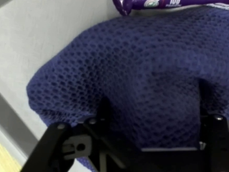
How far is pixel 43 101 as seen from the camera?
0.136 m

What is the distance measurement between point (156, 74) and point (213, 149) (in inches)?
1.86

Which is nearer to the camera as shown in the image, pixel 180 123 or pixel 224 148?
pixel 224 148

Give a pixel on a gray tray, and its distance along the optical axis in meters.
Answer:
(8, 47), 0.152 meters

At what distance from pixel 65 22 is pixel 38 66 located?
4.3 centimetres

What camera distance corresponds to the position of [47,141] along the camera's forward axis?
99 millimetres

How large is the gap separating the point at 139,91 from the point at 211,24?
0.067m

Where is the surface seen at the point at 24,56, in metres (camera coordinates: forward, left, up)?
(0.155, 0.074, 0.024)

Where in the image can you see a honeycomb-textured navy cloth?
(137, 54)

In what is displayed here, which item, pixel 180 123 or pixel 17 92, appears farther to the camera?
pixel 17 92

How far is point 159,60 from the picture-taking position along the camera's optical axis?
109 millimetres

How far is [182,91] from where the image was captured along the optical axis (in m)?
0.112

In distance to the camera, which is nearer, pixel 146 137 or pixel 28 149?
pixel 146 137

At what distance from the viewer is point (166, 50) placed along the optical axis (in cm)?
11.0

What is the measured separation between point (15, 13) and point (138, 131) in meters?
0.126

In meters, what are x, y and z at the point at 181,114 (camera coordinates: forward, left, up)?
(0.109, -0.038, -0.016)

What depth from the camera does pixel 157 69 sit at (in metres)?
0.109

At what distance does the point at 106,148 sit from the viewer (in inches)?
3.54

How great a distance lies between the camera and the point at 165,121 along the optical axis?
108 millimetres
